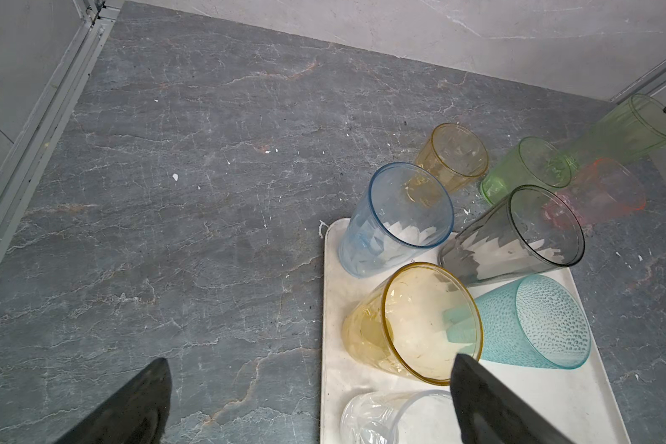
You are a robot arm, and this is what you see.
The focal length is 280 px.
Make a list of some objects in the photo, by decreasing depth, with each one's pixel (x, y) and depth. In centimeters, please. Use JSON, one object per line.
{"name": "green transparent cup", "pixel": [534, 161], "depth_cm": 41.8}
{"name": "clear plastic cup", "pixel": [604, 190], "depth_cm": 40.3}
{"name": "clear plastic cup", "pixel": [452, 153], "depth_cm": 38.9}
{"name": "clear plastic cup", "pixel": [486, 263], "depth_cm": 31.7}
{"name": "teal textured cup", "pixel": [533, 321], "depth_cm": 26.1}
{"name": "clear plastic cup", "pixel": [371, 350], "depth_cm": 23.9}

